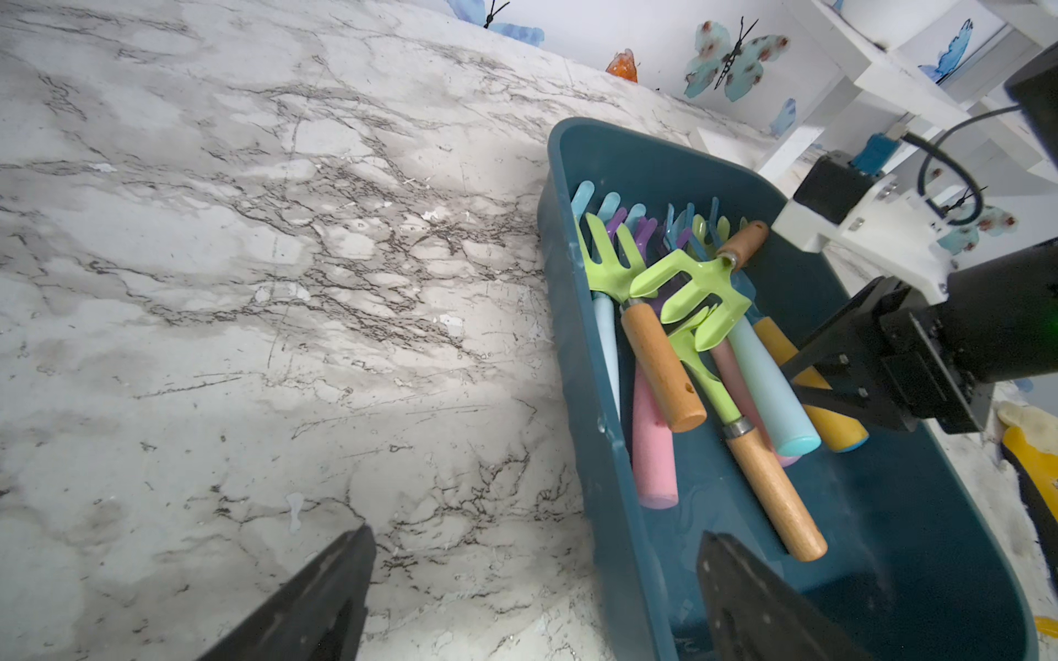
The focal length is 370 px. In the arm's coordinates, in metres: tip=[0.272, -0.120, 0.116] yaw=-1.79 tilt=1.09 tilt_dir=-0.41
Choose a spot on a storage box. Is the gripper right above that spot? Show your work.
Storage box: at (912, 581)
Spot straight below the gripper: (459, 572)
Gap right in the picture ≈ 0.289 m
Gap up in the picture ≈ -0.002 m
Picture right, in the arm's axes = (cos(yaw), sin(yaw)) = (cos(-1.79), sin(-1.79)) = (-0.217, -0.976)
Picture up, in the arm's axes = (-sin(yaw), cos(yaw)) = (0.976, -0.217)
Move = gap right × picture right + gap up × picture up = 0.289 × (-0.217, -0.976) + (-0.002) × (0.976, -0.217) = (-0.065, -0.282) m
Goal = tip + move = (0.272, -0.120) + (-0.065, -0.282) = (0.207, -0.402) m
Length of the move = √((-0.065)² + (-0.282)²) = 0.289 m
Lined up (within 0.02 m)? 0.289 ≥ 0.02, so no
